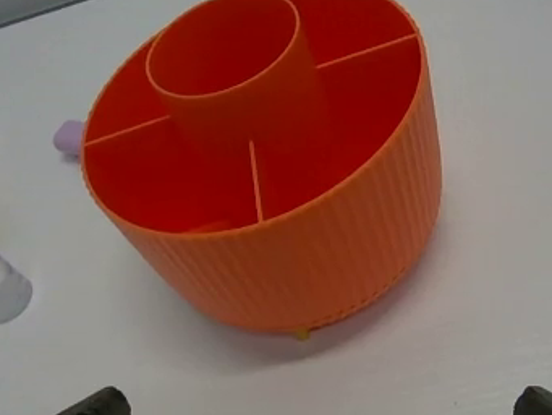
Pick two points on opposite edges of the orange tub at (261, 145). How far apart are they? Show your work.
Physical size ≈ 13.7 cm
Edge pixels: (175, 21), (399, 277)
Apparent size = √((399 - 175)² + (277 - 21)²) = 340 px
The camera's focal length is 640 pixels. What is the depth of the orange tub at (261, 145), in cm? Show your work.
Depth = focal length · physical size / apparent size = 640 · 13.7 / 340 = 25.8 cm
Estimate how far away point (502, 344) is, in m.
0.272
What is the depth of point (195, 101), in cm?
22.3
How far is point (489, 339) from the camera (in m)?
0.275
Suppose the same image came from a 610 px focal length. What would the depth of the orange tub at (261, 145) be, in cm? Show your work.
Depth = focal length · physical size / apparent size = 610 · 13.7 / 340 = 24.6 cm
